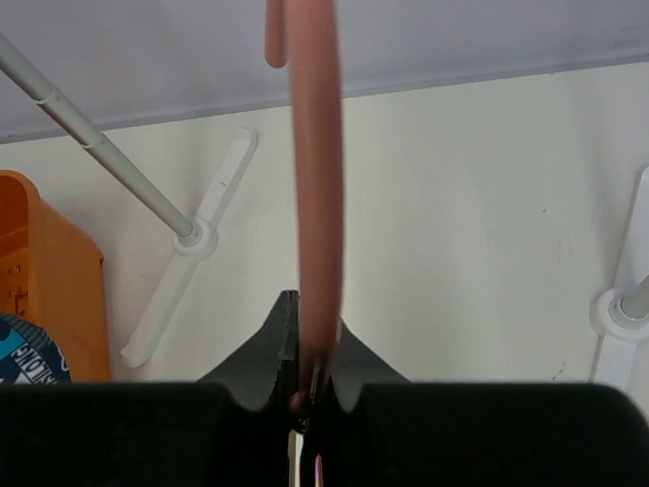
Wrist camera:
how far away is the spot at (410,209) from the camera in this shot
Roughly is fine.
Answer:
About 60cm.
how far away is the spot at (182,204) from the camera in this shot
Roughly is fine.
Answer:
About 69cm.
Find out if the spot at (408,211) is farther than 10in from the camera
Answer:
Yes.
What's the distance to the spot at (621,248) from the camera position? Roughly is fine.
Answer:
About 53cm.
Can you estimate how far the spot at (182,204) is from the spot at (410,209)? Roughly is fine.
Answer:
About 33cm.
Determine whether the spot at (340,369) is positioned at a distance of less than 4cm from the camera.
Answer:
No.
